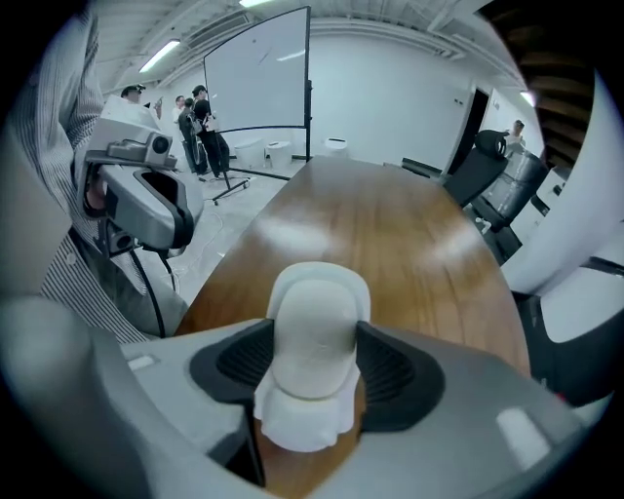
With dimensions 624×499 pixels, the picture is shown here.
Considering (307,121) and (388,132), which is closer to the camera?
(307,121)

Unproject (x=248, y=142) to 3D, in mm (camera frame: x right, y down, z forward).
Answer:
(-1267, -2055, 2366)

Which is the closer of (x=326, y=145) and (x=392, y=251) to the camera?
(x=392, y=251)

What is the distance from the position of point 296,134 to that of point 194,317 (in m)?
3.349

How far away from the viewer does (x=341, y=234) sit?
0.892 feet

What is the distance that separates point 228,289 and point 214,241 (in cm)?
163.0

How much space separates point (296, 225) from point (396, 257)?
19.4cm

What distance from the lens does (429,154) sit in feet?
7.101

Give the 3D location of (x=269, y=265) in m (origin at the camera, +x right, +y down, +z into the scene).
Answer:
(-0.068, 0.027, 0.222)

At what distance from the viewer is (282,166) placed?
2.528m

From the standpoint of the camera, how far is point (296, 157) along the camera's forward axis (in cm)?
282.1

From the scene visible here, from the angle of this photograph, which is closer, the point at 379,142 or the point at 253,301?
the point at 253,301

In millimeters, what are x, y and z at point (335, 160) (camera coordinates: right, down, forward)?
(97, -379, 574)

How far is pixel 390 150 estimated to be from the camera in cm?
240.0

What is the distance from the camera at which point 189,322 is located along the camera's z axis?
0.154m

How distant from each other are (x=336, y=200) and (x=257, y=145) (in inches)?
119.20

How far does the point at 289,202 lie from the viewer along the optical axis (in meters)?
0.343

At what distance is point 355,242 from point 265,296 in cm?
17.5

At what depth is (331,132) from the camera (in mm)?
2463

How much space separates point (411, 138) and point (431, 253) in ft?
10.644

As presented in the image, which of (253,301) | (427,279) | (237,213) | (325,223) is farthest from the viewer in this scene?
(237,213)

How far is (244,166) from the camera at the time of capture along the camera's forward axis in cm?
259.4

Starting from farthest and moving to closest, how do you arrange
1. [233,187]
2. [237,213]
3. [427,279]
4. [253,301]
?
[233,187]
[237,213]
[427,279]
[253,301]
